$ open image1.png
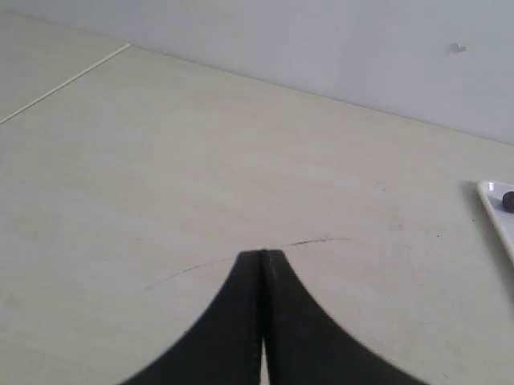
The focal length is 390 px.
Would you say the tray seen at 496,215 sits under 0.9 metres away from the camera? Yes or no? Yes.
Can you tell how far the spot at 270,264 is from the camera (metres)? That's 0.104 metres.
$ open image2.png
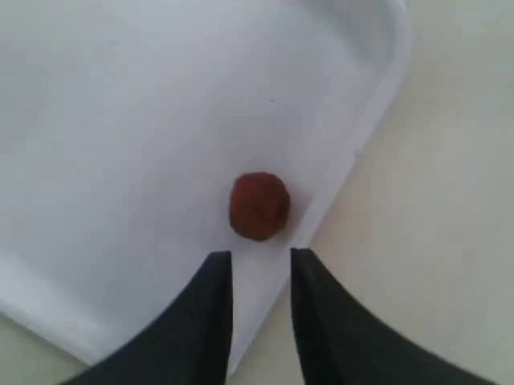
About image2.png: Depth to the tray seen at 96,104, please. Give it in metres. That's 0.167 metres.
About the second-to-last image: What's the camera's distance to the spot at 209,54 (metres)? That's 0.661 metres.
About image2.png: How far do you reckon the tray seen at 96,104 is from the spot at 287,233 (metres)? 0.097 metres or so.
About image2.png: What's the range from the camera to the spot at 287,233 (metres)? 0.167 metres from the camera.
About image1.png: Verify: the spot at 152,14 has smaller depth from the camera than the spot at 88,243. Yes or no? No.
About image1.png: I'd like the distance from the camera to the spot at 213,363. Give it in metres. I'd estimate 0.063 metres.
